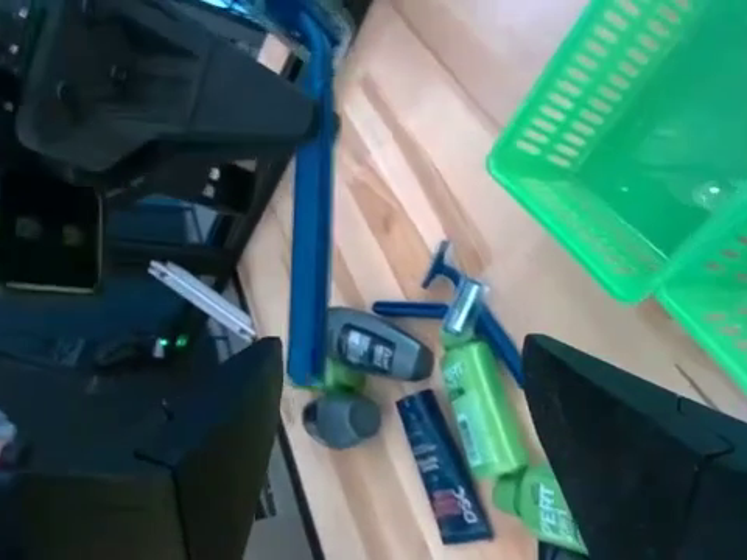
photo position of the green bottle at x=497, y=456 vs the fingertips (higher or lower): Lower.
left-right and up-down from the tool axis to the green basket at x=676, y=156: Right by 144 millimeters and up by 24 millimeters.
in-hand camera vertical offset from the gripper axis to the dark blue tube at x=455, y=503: Down by 203 millimeters.
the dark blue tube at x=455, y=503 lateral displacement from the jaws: Right by 50 millimeters.
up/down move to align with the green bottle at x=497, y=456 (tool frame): Down by 146 millimeters.
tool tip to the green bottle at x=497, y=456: 217 millimeters.
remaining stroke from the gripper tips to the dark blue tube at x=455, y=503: 166 millimeters.
